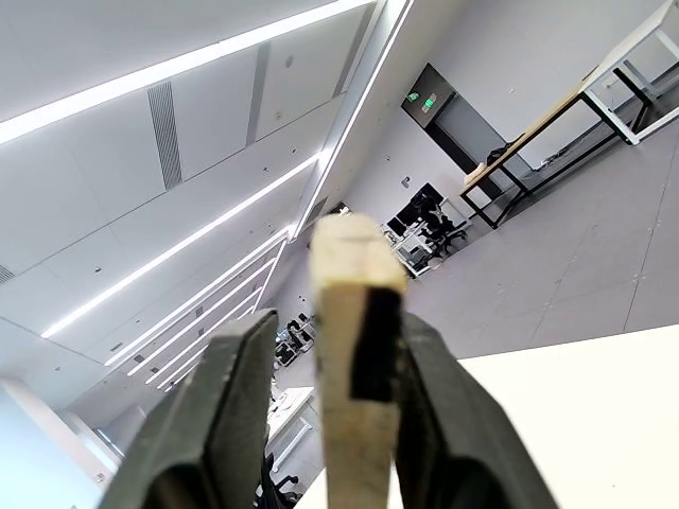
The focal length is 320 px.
Tell me the distance from the viewpoint to the point at (327,438).
(1) 14.1 cm
(2) 3.6 cm
(3) 7.1 cm
(4) 1.8 cm
(3) 7.1 cm

the depth at the point at (324,400)?
(1) 6.7 cm
(2) 4.2 cm
(1) 6.7 cm

Depth of the point at (330,464) from the viewer?
(1) 7.4 cm
(2) 15.3 cm
(1) 7.4 cm

Distance of the point at (400,275) from the lens?
(1) 3.0 cm
(2) 0.7 cm
(3) 1.4 cm
(4) 6.4 cm
(4) 6.4 cm

Let me know the depth of the point at (28,19).
(1) 30.2 cm
(2) 226.3 cm
(3) 59.1 cm
(4) 115.6 cm
(4) 115.6 cm

